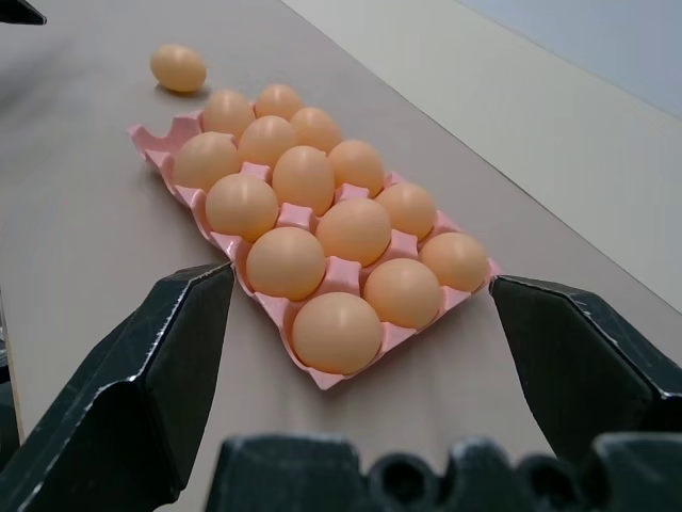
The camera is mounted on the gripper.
How much distance separates the camera from the carton at (160, 144)? (Unit: inches) Tell me briefly. Approximately 11.3in.
Give me the direct distance from the carton at (160, 144) to point (265, 190). (Unit: inches) Tell me briefly. 4.1in or so.
Tell me the distance from the viewpoint to point (557, 432). (Unit: inches) Tell me briefly. Roughly 3.0in.
If you measured straight from point (167, 79) to point (584, 378) with a ruler, what would you get? (Unit: inches) Answer in a sentence. It comes to 15.1in.
When you look at this picture and think about how far things are from the camera, which would you say is nearer, point (584, 378) or point (156, 82)? Tell me briefly. Point (584, 378), by the look of it.
So which is further, point (167, 79) or point (214, 154)? Answer in a sentence. Point (167, 79) is more distant.
